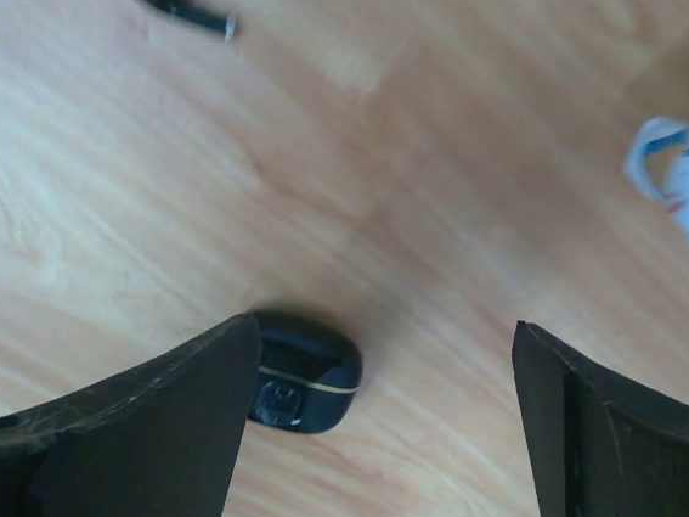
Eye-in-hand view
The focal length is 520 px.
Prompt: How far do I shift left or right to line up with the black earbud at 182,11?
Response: left: 59 millimeters

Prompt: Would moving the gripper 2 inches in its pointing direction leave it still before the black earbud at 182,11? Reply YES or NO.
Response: YES

